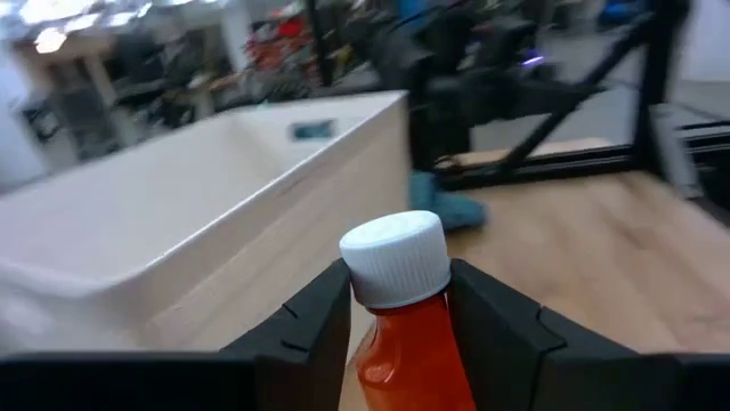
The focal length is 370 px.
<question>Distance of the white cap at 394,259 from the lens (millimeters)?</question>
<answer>The depth is 93 mm.</answer>
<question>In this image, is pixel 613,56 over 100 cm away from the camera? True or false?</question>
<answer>false</answer>
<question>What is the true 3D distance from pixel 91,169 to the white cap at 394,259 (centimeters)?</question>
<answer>I'd say 42.6 cm.</answer>
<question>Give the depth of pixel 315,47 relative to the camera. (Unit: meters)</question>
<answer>1.136 m, roughly.</answer>
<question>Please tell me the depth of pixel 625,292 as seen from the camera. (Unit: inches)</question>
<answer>Estimated at 15.1 in.</answer>
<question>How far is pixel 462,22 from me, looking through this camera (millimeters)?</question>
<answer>The camera is 469 mm from pixel 462,22.</answer>
